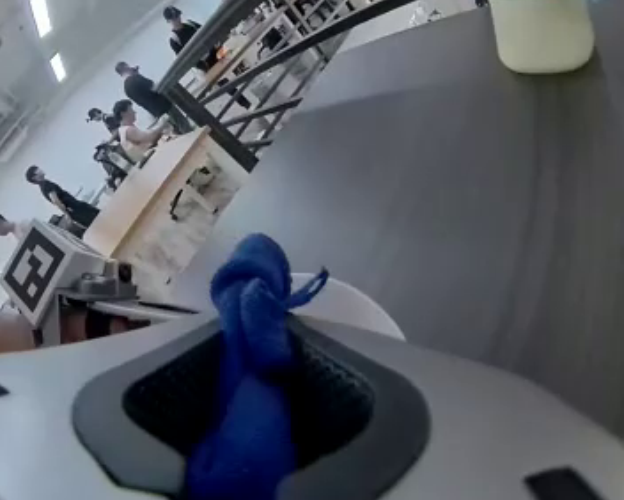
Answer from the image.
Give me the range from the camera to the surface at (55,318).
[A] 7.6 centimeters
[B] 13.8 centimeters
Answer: [B]
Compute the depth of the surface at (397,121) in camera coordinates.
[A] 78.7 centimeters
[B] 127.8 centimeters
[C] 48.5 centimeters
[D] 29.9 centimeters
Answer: [D]
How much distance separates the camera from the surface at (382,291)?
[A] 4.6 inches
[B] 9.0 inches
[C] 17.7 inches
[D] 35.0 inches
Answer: [B]
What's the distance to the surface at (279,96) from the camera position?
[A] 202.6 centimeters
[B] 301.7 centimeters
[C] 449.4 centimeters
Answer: [A]
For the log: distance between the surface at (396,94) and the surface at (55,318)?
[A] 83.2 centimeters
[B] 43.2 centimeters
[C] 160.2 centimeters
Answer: [B]
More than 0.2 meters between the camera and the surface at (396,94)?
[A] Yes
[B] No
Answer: [A]
